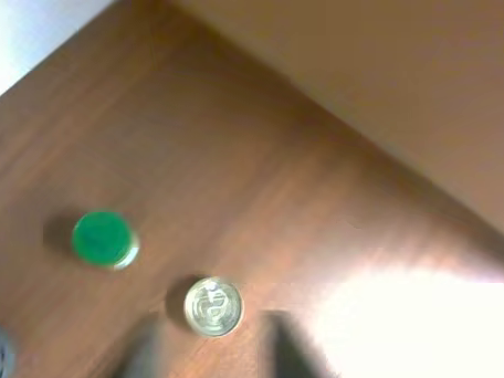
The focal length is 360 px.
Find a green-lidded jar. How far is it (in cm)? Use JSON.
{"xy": [105, 241], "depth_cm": 43.0}
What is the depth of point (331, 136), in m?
0.579
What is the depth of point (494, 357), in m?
0.489
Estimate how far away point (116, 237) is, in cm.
43.1
